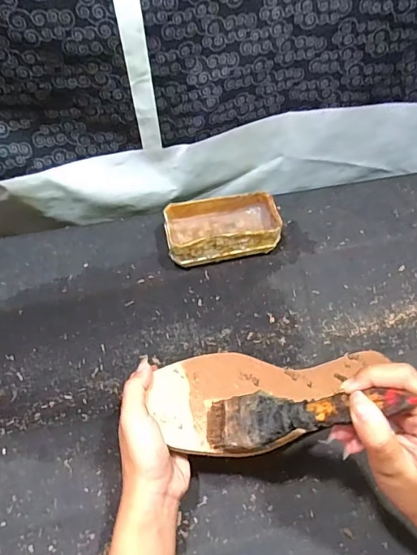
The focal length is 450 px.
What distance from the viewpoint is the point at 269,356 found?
0.48 m

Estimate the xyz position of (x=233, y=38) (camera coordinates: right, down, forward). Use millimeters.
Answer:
(33, -316, 611)

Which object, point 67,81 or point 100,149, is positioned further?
point 100,149

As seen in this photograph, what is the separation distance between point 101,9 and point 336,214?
0.36 meters

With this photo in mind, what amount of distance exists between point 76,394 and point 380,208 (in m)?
0.42

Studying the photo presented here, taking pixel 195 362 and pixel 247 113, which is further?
pixel 247 113

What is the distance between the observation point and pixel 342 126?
0.79m

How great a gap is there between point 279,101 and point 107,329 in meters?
0.46

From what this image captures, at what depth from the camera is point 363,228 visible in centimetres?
54.8

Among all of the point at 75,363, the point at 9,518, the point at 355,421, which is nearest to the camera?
the point at 355,421

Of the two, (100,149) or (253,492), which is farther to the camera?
(100,149)

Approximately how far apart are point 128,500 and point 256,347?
216 mm

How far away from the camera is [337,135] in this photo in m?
0.80

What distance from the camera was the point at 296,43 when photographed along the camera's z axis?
653 millimetres

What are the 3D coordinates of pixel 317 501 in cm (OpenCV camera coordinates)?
(9.3, 19.1, 38.0)

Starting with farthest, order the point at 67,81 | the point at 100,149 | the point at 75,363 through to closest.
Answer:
the point at 100,149 → the point at 67,81 → the point at 75,363

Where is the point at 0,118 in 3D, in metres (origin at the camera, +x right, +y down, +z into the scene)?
(-0.286, -0.218, 0.635)

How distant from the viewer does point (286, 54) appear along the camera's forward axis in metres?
0.66

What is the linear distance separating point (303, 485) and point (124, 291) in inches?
10.64

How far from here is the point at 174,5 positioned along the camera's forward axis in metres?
0.54

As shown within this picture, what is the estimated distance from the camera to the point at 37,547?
36.9 centimetres

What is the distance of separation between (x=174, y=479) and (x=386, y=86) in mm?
665

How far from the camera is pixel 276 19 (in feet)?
2.01
